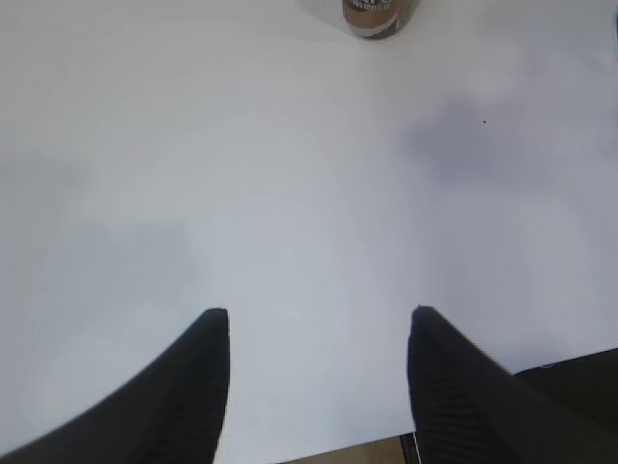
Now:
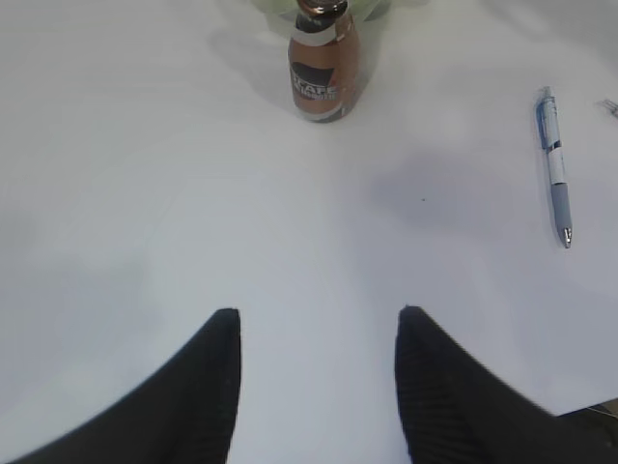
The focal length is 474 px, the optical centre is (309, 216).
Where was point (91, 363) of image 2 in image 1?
[146, 286]
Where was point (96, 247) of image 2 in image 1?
[145, 175]
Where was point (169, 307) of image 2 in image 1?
[219, 234]
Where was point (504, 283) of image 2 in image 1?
[570, 211]
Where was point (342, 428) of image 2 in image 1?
[392, 354]
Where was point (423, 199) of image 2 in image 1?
[484, 121]
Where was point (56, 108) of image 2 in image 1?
[99, 32]
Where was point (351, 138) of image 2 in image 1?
[406, 56]
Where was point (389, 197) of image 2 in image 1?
[446, 120]
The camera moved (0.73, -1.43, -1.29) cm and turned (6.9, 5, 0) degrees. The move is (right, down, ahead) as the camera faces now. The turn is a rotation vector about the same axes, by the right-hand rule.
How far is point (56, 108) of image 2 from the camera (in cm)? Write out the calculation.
In image 1: (99, 32)
Lens distortion: small
With the camera's turn undone = (99, 32) rotated by (-6.9, -5, 0) degrees = (57, 89)
Disparity in y = 89 − 108 = -19 px
Pixels from centre = 89 − 216 = -127 px
Depth = (focal length × move down − pixels from centre × move ahead) / disparity = (474 × (-1.43) − (-127) × (-1.29)) / (-19) = (-677.82 − 163.83) / (-19) = -841.65 / (-19) = 44.3 cm
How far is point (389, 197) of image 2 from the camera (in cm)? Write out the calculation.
In image 1: (446, 120)
Lens distortion: small
With the camera's turn undone = (446, 120) rotated by (-6.9, -5, 0) degrees = (400, 180)
Disparity in y = 180 − 197 = -17 px
Pixels from centre = 180 − 216 = -36 px
Depth = (focal length × move down − pixels from centre × move ahead) / disparity = (474 × (-1.43) − (-36) × (-1.29)) / (-17) = (-677.82 − 46.44) / (-17) = -724.26 / (-17) = 42.6 cm
